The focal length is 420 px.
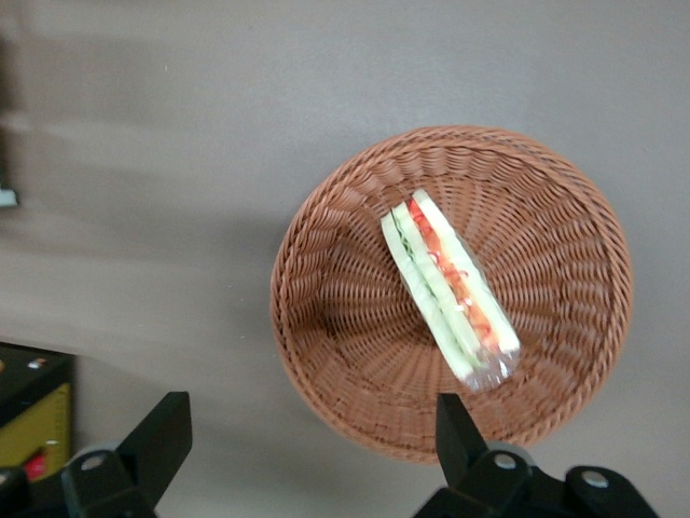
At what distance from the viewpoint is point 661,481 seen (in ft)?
1.42

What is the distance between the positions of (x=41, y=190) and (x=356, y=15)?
33.1cm

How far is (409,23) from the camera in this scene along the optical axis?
13.73 inches

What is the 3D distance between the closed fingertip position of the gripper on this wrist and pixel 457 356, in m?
0.14

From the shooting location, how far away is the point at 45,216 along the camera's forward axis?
0.40 m

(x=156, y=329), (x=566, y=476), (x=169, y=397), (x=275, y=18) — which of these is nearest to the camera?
(x=566, y=476)

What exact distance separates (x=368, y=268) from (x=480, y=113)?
0.17m

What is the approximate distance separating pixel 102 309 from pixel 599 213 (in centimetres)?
45.8

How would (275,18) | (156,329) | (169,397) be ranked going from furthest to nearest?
(156,329) > (275,18) > (169,397)

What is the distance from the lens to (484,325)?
27.7 centimetres

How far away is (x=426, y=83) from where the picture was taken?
35.8 cm

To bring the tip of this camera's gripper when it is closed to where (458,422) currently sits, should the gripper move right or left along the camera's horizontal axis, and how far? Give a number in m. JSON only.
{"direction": "right", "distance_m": 0.045}

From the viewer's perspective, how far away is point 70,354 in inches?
16.84

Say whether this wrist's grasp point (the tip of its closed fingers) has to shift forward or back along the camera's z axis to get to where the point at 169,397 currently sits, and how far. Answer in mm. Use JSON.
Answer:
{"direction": "back", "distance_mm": 23}

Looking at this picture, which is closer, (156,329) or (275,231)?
(275,231)

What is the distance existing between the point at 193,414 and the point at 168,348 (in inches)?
3.06

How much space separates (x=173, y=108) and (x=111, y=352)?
0.825 feet

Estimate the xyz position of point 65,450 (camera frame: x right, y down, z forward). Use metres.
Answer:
(-0.294, 0.193, 0.432)

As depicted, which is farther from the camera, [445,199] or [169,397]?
[445,199]

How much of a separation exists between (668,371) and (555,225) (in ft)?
0.66

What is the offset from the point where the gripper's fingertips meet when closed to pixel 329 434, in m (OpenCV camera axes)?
(-0.007, 0.125, 0.274)

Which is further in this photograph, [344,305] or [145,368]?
[145,368]

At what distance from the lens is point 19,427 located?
14.27 inches

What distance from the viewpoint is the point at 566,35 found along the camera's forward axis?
0.35 meters

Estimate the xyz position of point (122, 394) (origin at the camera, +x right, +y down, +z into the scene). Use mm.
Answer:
(-238, 136, 437)

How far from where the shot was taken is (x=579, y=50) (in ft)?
1.14

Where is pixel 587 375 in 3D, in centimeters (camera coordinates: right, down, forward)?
(20.2, 9.3, 35.1)
